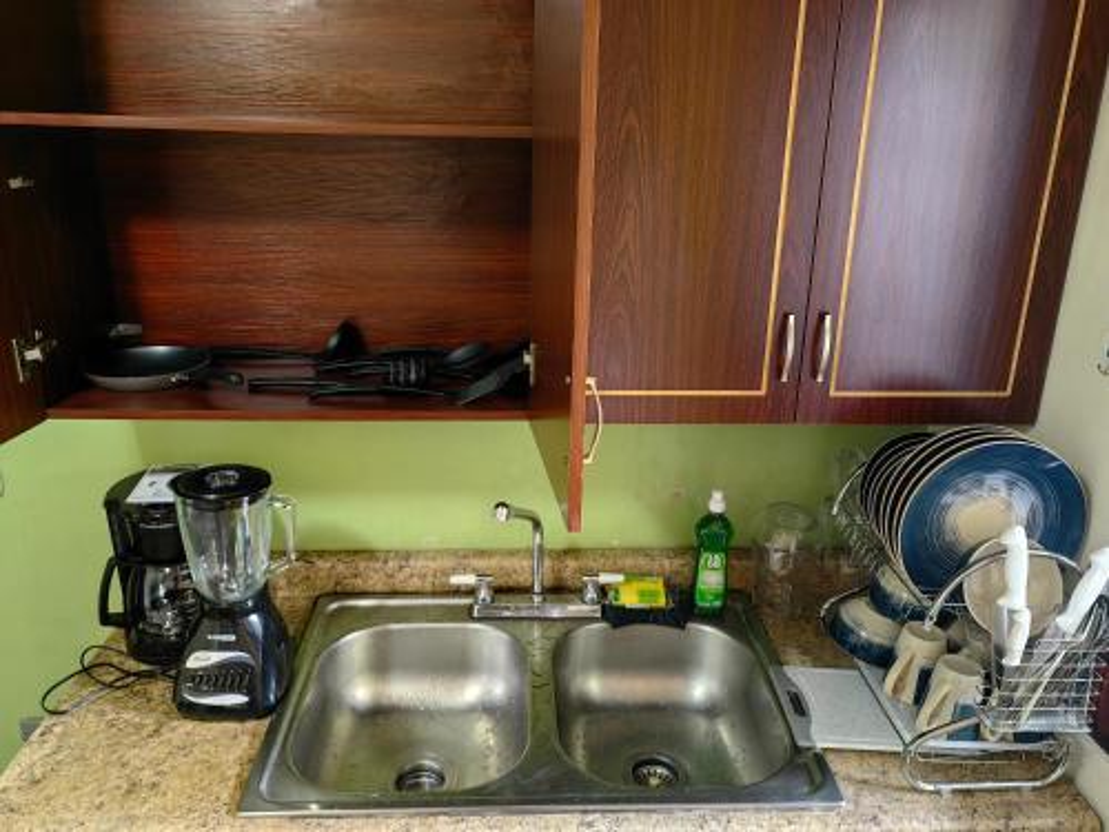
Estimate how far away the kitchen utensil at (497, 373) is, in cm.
125.7
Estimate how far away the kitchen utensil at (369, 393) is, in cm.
126.2
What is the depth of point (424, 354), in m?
1.353
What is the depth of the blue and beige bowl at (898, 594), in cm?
136.0
